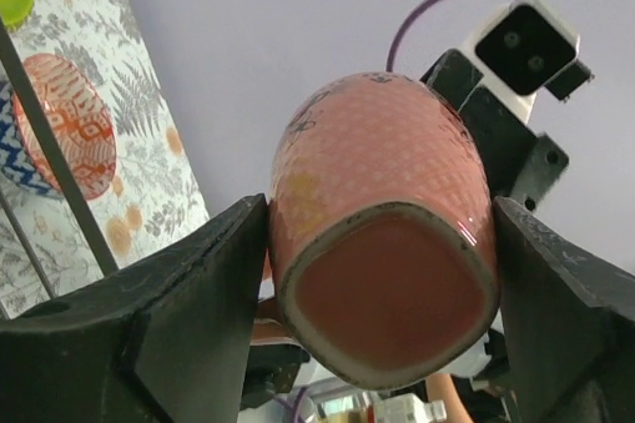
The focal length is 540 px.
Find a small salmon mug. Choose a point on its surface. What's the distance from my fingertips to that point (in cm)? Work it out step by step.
Where the fingertips would meet: pixel (377, 207), depth: about 14.9 cm
Small salmon mug: pixel (381, 221), depth: about 11.0 cm
Forward = object depth - fingertip depth = 11.0 - 14.9 = -3.9 cm
Right of the fingertips: about 0.1 cm
Down from the fingertips: about -0.2 cm
Straight-line distance = sqrt(forward^2 + right^2 + down^2) = sqrt((-3.9)^2 + 0.1^2 + (-0.2)^2) = 3.9 cm
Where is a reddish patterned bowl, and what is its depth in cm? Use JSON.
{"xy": [72, 102], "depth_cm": 45.3}
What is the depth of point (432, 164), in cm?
12.5
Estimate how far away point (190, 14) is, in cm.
74.3
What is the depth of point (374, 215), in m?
0.110
